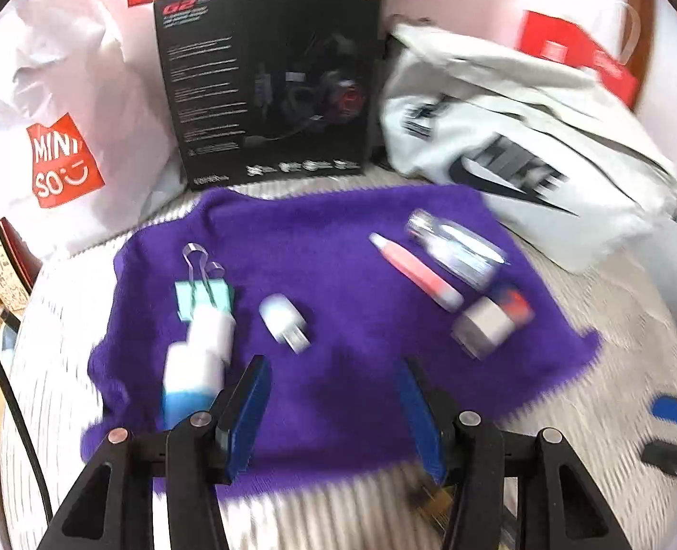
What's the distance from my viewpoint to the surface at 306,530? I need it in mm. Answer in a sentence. From the lens, the surface at 306,530 is about 119 millimetres away.
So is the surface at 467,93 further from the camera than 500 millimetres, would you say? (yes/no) no
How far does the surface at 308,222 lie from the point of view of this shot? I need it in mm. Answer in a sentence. The surface at 308,222 lies at roughly 249 millimetres from the camera.
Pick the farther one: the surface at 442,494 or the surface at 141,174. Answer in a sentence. Looking at the surface at 442,494 and the surface at 141,174, the one further back is the surface at 141,174.
